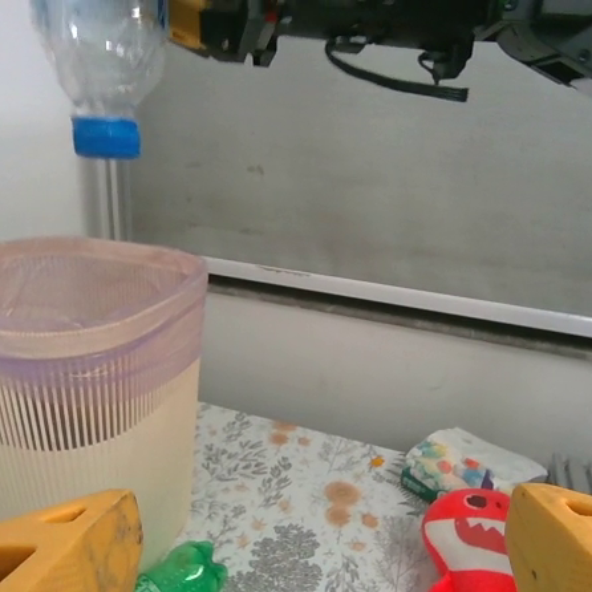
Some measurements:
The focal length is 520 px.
The horizontal and vertical correction to target the green bottle at (166, 591) is 13.3 centimeters left and 33.9 centimeters down.
Only counting the approach direction, the beige bin at (40, 398) is forward of the fingertip plane by 25.0 centimeters.
Centering the claw on the held bottle at (106, 68) means moving it 10.7 centimeters left and 7.4 centimeters up.
